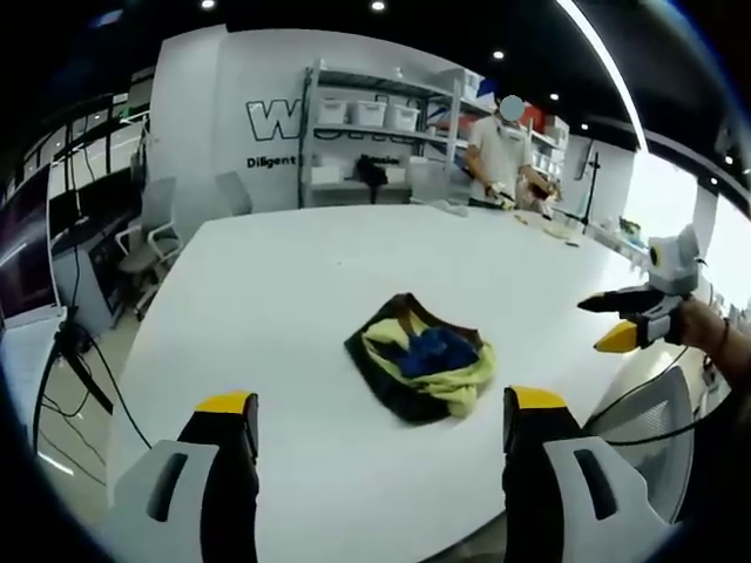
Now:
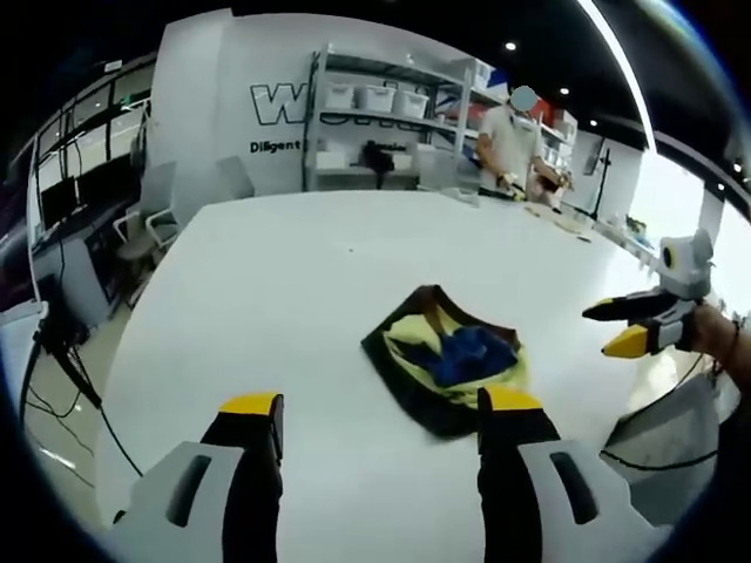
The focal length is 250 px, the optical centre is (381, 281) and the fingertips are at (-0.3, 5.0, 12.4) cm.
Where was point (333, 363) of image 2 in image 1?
[317, 362]
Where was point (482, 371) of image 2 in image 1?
[446, 365]
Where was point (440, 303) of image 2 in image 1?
[412, 308]
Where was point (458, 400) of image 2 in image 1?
[424, 390]
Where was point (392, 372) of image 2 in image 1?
[369, 368]
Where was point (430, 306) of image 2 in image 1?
[403, 311]
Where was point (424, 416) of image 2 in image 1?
[394, 405]
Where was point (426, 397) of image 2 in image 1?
[396, 388]
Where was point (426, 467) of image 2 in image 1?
[397, 448]
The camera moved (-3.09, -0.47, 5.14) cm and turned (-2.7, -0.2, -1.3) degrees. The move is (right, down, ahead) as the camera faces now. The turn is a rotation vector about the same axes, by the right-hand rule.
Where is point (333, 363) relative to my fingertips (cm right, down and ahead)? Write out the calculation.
In image 1: (317, 362)
Lens distortion: too large to triangulate
Depth ≈ 29.1 cm
Right of the camera ≈ -5.9 cm
Down from the camera ≈ 10.1 cm
Offset = (right, down, depth) − fingertips = (-5.9, 10.1, 29.1) − (-0.3, 5.0, 12.4) = (-5.6, 5.1, 16.7) cm
Between the fingers? no
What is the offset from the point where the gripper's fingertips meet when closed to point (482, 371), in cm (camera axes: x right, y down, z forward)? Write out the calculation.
In image 1: (446, 365)
Lens distortion: too large to triangulate
Depth ≈ 24.1 cm
Right of the camera ≈ 10.9 cm
Down from the camera ≈ 9.7 cm
Offset = (right, down, depth) − fingertips = (10.9, 9.7, 24.1) − (-0.3, 5.0, 12.4) = (11.2, 4.7, 11.7) cm
Between the fingers? no
